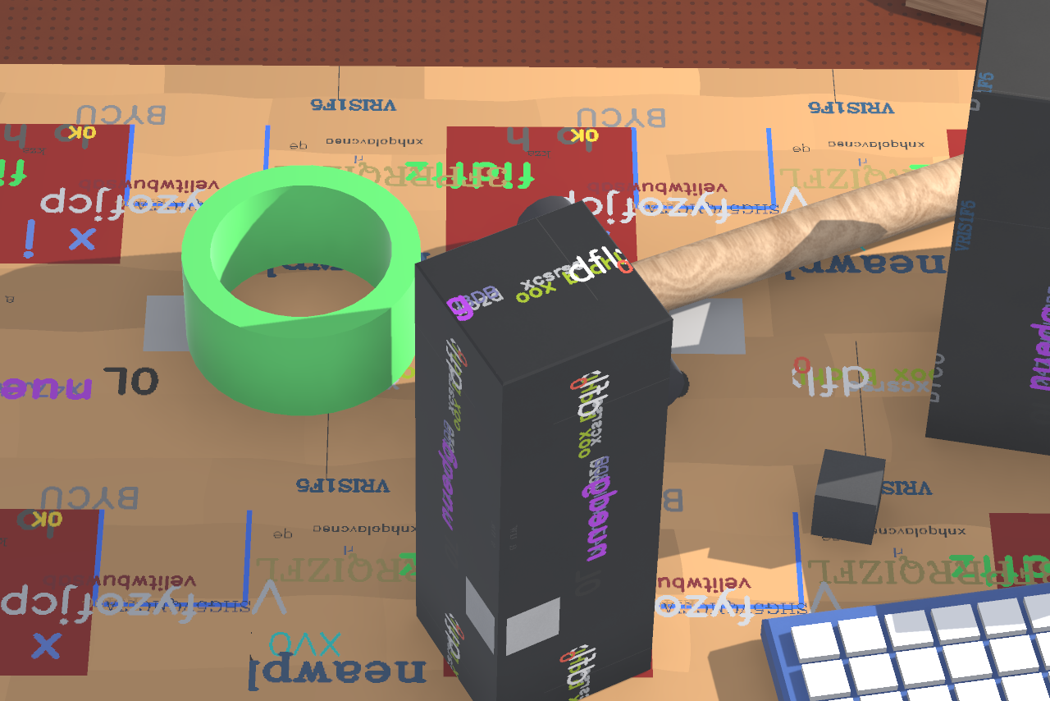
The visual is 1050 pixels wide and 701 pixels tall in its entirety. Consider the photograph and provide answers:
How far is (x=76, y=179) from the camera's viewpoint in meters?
1.80

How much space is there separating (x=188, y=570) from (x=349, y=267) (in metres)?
0.18

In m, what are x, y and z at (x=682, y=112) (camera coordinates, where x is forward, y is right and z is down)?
(1.833, 0.071, -0.107)

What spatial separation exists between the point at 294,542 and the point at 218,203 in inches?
6.20

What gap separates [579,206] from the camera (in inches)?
59.21

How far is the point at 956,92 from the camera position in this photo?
6.052 ft

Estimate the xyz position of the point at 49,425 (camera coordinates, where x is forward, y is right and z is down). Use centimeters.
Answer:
(170.1, -19.8, 3.1)

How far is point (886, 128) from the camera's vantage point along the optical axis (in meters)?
1.83

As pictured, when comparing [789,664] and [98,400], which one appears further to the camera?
[98,400]

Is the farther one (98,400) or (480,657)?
(98,400)

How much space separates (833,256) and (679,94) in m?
0.12

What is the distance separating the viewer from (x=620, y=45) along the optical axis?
276.2 centimetres

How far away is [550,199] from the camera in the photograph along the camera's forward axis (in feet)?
5.77

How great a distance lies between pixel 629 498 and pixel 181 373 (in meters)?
0.27

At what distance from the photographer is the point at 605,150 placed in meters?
1.82

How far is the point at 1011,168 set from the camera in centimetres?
158.2

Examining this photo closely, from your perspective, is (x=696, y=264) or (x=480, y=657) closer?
(x=480, y=657)
